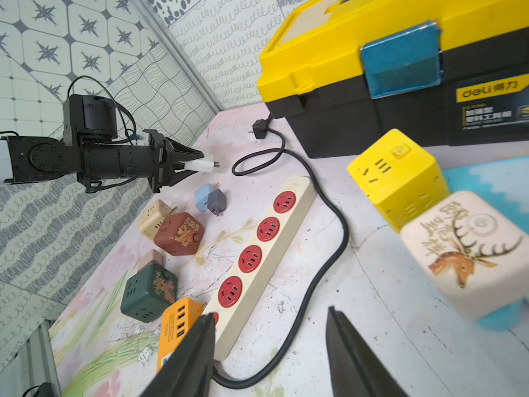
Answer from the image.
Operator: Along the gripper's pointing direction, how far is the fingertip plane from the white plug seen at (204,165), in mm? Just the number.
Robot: 412
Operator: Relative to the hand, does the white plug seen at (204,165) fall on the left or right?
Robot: left
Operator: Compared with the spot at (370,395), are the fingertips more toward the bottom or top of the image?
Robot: top
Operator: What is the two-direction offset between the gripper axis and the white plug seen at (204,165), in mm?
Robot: left by 137, down by 93
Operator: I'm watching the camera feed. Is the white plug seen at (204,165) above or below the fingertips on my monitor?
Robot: above
